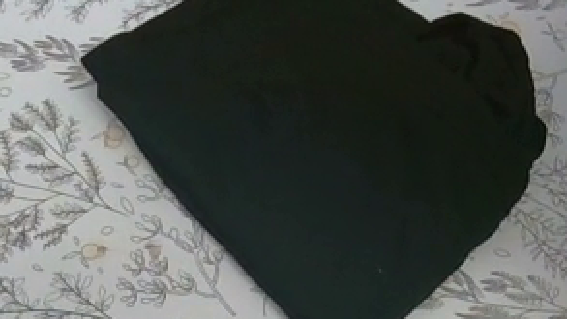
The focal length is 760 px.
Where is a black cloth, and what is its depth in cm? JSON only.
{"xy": [351, 142], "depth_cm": 39.0}
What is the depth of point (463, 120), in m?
0.38
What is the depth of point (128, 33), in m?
0.40
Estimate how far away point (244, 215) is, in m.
0.38
